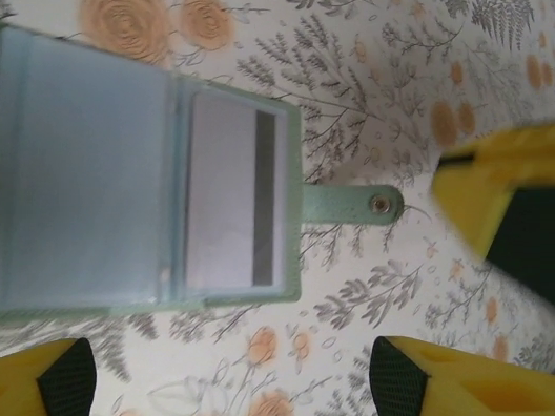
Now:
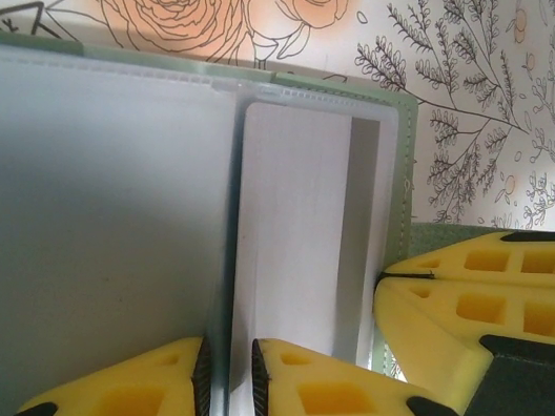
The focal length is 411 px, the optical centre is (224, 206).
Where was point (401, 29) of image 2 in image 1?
[266, 52]
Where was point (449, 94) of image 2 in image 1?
[310, 90]
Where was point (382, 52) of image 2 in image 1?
[255, 64]
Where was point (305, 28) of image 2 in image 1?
[202, 50]
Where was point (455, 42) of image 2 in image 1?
[309, 60]
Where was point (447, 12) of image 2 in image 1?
[299, 43]
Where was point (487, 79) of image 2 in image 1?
[339, 83]
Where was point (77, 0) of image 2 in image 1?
[79, 35]
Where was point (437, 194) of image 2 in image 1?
[312, 153]
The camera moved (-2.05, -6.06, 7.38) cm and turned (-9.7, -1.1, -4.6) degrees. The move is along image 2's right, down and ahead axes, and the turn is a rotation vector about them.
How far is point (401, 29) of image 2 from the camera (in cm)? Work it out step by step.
Match in image 1: (266, 52)
Lens distortion: small
Corrected for the turn = (266, 52) rotated by (9.7, 1.1, 4.6) degrees = (294, -29)
Disparity in x = 294 − 401 = -107 px
Pixels from centre = 294 − 224 = 70 px
Depth = (focal length × move right − pixels from centre × move ahead) ÷ disparity = (411 × (-2.05) − 70 × 7.38) ÷ (-107) = (-842.55 − 516.6) ÷ (-107) = -1359.15 ÷ (-107) = 12.7 cm
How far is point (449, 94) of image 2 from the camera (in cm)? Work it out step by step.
Match in image 1: (310, 90)
Lens distortion: small
Corrected for the turn = (310, 90) rotated by (9.7, 1.1, 4.6) degrees = (337, 18)
Disparity in x = 337 − 449 = -112 px
Pixels from centre = 337 − 224 = 113 px
Depth = (focal length × move right − pixels from centre × move ahead) ÷ disparity = (411 × (-2.05) − 113 × 7.38) ÷ (-112) = (-842.55 − 833.94) ÷ (-112) = -1676.49 ÷ (-112) = 15.0 cm
